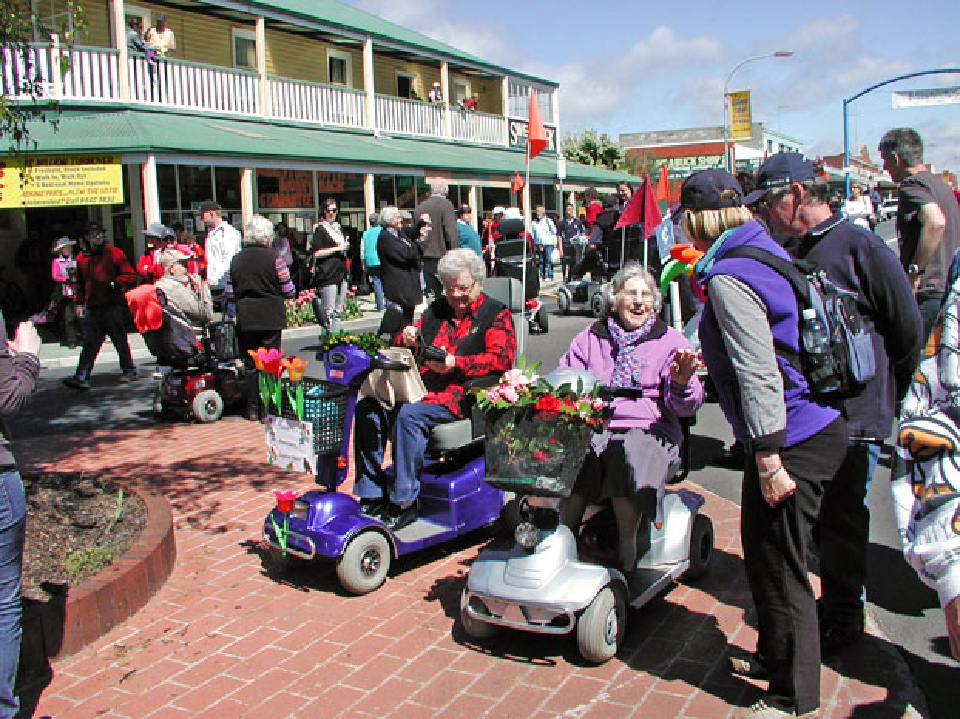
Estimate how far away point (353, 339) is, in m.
4.777
